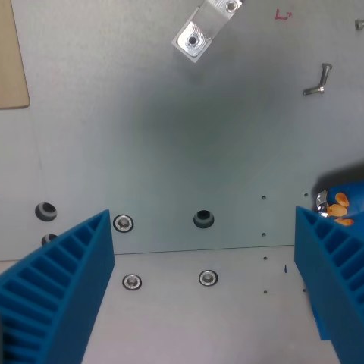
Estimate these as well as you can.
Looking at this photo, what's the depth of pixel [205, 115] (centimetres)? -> Roughly 32.6cm from the viewpoint.
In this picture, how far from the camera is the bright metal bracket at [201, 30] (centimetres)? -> I'd say 30.1cm.
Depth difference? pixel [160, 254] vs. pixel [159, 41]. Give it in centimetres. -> I'd say 6.4cm.
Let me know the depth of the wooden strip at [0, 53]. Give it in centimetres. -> It's 31.2cm away.
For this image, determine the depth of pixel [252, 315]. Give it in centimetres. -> Roughly 39.3cm.
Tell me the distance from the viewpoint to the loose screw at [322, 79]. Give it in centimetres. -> Estimated at 31.5cm.
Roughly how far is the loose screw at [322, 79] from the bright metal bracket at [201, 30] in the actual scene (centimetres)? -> Around 8.9cm.
